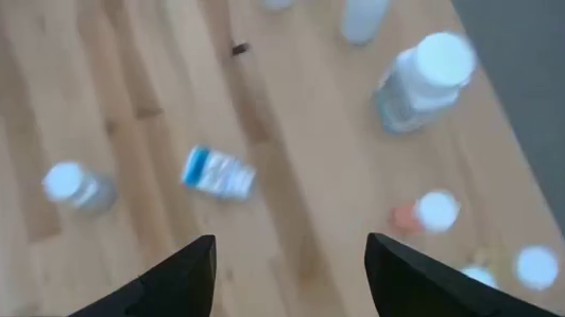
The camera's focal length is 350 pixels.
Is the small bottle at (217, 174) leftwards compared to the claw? Yes.
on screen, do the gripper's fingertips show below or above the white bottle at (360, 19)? Below.
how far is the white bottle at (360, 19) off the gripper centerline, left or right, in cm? Right by 6.9 cm.
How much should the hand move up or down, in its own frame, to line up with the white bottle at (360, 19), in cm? Up by 9.0 cm.
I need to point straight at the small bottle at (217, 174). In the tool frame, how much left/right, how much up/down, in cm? Left by 6.5 cm, down by 7.0 cm.
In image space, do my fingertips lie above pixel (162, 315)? Yes.
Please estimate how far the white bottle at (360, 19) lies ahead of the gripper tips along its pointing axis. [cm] Around 21.7 cm.
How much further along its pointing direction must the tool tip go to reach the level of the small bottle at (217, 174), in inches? Around 11.8 in.
